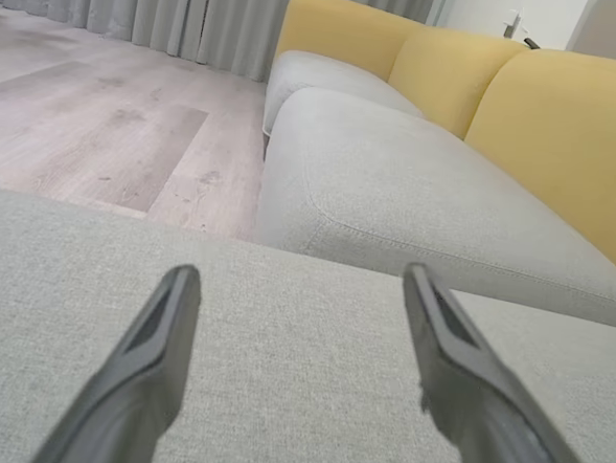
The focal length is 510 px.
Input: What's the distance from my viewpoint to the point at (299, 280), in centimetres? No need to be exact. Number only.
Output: 39
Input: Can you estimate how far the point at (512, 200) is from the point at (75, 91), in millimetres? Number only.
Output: 1769
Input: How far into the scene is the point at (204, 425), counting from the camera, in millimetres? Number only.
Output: 229
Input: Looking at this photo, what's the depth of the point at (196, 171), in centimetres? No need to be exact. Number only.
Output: 162
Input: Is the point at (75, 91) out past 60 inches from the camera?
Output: yes
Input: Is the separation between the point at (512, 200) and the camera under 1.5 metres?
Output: yes
